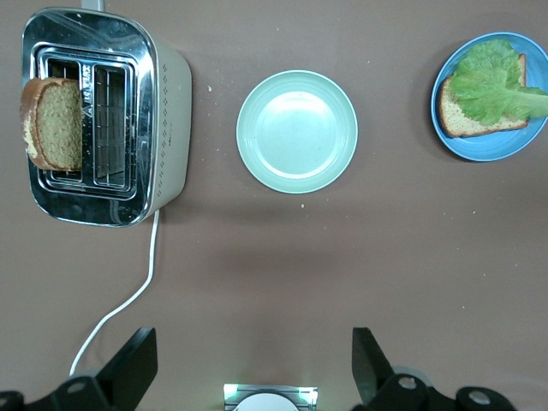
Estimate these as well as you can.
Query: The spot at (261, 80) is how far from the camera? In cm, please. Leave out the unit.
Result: 54.8
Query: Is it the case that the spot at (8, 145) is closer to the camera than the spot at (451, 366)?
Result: yes
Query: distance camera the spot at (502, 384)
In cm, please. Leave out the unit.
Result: 69.1
